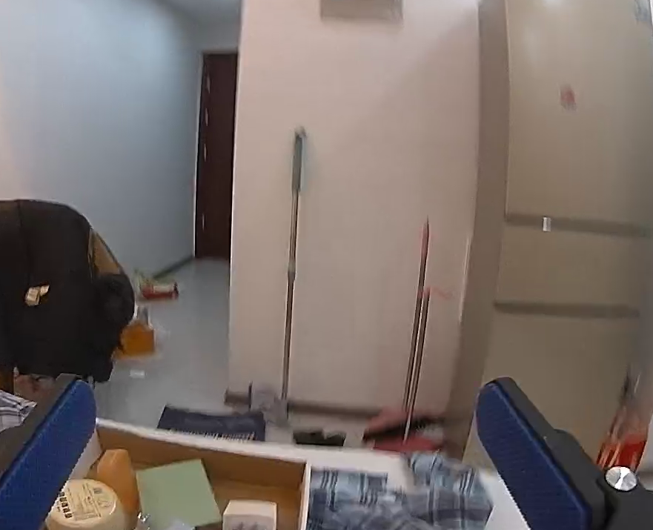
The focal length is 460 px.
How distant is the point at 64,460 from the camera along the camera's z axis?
8.3cm

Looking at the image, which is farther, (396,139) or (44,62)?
(44,62)

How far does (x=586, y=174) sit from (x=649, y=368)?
848 mm

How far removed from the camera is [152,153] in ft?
11.524

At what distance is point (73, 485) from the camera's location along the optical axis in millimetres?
324

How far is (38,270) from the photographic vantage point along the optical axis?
1.375m

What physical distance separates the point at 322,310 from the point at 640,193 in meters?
1.247

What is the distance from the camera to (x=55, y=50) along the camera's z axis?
2.083 meters

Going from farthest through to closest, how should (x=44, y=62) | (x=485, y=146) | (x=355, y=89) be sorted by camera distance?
(x=44, y=62) → (x=355, y=89) → (x=485, y=146)

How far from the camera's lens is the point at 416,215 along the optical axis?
5.574 feet

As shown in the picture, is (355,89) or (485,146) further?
(355,89)

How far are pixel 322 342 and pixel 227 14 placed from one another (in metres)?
3.404

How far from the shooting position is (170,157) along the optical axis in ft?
12.647

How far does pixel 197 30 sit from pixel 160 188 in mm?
1768

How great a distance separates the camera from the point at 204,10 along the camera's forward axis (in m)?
3.637

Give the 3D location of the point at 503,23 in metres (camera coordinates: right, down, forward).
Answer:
(0.529, -0.685, 1.114)

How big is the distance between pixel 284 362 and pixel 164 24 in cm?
313.5

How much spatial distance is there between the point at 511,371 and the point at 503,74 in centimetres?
87.4

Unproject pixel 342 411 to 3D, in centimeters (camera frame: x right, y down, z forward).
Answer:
(7.4, 62.8, 189.7)

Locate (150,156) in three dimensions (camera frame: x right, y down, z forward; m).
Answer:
(-1.440, -0.892, 3.487)

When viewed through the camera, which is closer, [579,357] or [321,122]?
[579,357]

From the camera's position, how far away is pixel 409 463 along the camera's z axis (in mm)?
502

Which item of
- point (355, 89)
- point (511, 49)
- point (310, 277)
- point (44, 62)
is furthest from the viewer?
point (44, 62)
